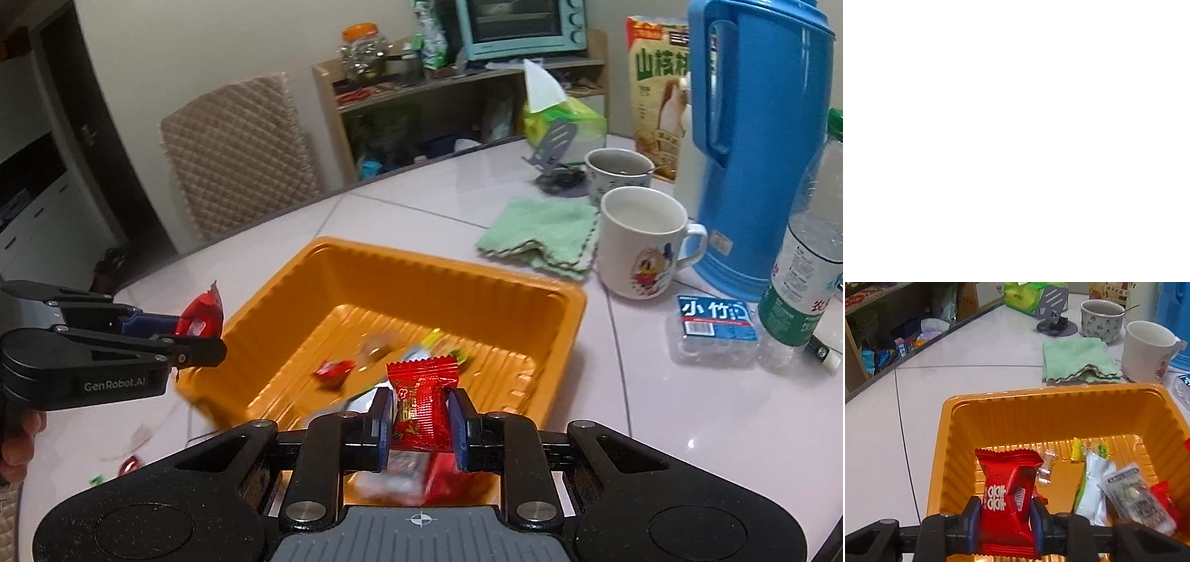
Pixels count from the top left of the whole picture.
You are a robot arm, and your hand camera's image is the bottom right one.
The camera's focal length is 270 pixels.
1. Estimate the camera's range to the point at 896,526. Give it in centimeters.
About 8.8 centimeters from the camera.
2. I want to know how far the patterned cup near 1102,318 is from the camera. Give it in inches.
I'd say 18.0 inches.
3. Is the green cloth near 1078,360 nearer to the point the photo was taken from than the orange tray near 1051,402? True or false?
false
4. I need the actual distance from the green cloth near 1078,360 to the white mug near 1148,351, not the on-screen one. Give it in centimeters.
Roughly 11.5 centimeters in a straight line.
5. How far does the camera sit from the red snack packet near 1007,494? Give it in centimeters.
It's roughly 13.5 centimeters from the lens.
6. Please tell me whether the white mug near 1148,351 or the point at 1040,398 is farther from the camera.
The white mug near 1148,351 is further away.
